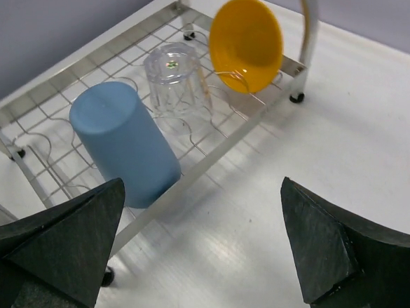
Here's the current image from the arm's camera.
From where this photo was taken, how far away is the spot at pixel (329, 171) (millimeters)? 375 millimeters
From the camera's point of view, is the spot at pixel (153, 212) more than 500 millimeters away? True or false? false
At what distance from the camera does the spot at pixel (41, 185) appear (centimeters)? 41.3 centimeters
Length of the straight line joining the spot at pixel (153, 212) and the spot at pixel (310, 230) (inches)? 9.0 inches
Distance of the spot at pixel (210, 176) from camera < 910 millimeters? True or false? true
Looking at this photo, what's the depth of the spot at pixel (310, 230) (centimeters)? 10.5 centimeters
